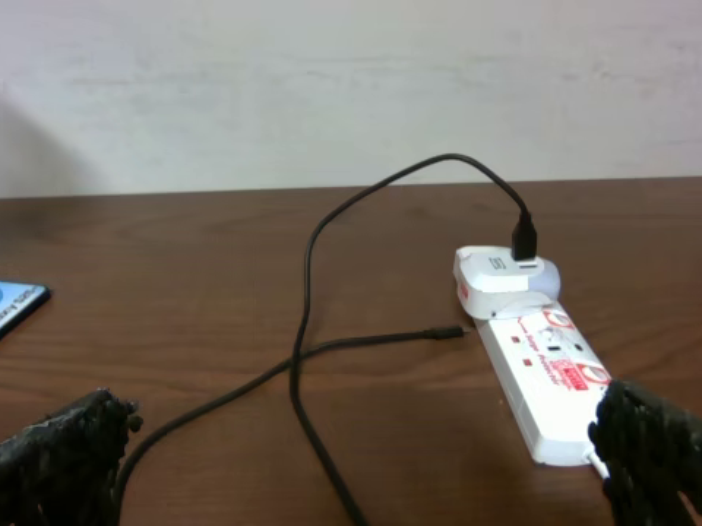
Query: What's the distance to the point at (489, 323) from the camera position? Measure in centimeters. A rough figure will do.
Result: The depth is 34 cm.
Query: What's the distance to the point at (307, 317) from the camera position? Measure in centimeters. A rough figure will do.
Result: The depth is 38 cm.
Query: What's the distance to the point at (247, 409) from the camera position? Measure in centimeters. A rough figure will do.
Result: The depth is 30 cm.
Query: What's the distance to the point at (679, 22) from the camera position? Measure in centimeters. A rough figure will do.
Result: The depth is 52 cm.
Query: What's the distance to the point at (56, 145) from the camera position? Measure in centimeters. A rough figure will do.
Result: The depth is 57 cm.
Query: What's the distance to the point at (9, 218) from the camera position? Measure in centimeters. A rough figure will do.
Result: The depth is 56 cm.
